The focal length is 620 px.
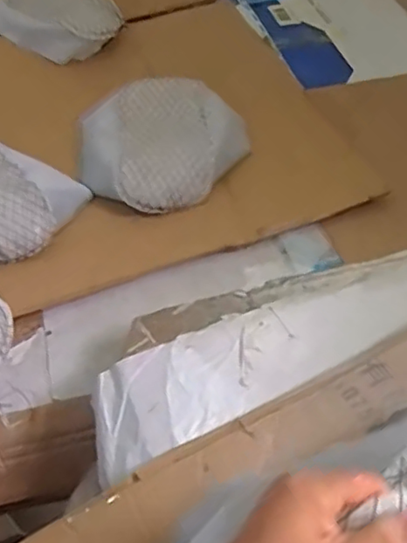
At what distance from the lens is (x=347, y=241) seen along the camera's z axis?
91.6 centimetres

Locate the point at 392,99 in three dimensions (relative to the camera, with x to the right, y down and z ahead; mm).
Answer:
(350, -319, 1146)

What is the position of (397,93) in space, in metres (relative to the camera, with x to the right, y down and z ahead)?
(0.362, -0.333, 1.155)

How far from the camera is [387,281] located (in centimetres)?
81.2

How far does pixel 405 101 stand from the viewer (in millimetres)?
1148

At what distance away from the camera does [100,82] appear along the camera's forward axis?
4.699ft

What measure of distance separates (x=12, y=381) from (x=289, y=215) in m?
0.455

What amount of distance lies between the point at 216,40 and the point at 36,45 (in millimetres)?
356

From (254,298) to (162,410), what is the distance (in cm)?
19.4

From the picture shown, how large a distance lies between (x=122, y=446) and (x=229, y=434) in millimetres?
112

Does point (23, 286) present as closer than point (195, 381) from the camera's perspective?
No

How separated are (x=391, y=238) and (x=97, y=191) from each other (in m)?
0.439

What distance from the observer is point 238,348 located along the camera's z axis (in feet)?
2.370

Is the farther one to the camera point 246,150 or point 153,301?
point 246,150

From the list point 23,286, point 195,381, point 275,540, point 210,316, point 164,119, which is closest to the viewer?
point 275,540

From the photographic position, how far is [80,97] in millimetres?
1452

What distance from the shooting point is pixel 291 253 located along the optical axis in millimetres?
900

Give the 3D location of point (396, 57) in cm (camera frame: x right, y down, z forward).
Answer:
(44.8, -49.9, 142.8)

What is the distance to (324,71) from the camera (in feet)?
3.809

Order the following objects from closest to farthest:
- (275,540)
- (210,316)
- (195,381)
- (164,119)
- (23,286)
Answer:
1. (275,540)
2. (195,381)
3. (210,316)
4. (23,286)
5. (164,119)

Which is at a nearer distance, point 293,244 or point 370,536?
point 370,536

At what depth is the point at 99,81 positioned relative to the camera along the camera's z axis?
1431 mm

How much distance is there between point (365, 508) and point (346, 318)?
0.422 meters
